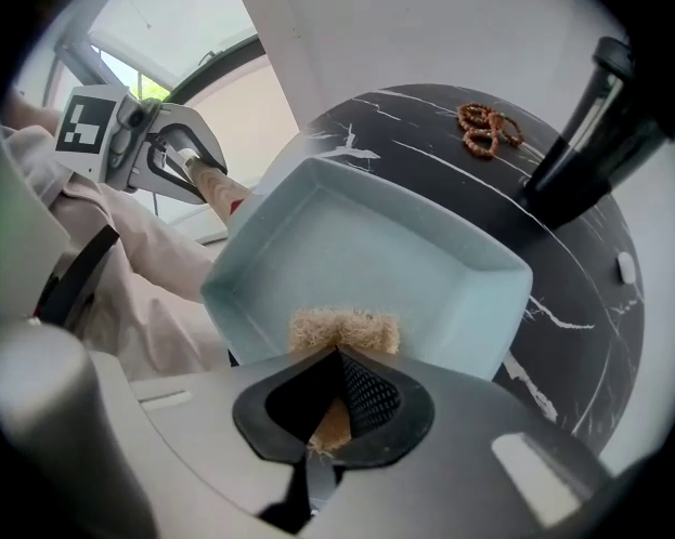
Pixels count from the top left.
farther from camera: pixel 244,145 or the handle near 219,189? pixel 244,145
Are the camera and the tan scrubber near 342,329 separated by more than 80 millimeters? yep
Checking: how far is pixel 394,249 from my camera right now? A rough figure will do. roughly 126 millimeters
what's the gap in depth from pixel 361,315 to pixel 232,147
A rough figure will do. roughly 645 millimeters
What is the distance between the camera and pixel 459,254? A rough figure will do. roughly 112 millimeters
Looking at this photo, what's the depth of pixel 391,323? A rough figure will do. roughly 117 millimeters
